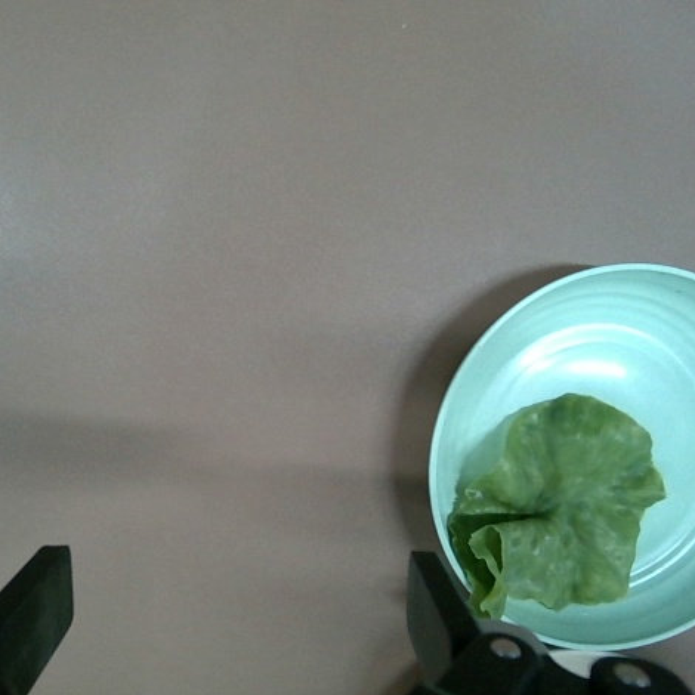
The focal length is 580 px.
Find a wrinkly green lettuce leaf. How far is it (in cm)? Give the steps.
Pixel: (556, 491)
Edges: (528, 407), (582, 603)
Size in pixels = √((582 - 528)² + (603 - 407)²) = 203 px
Real size ≈ 10.9 cm
Distance from the camera = focal length × real size / size in pixels = 580 × 10.9 / 203 = 31.1 cm
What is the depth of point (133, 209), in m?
0.28
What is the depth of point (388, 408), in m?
0.30
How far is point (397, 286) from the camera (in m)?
0.29
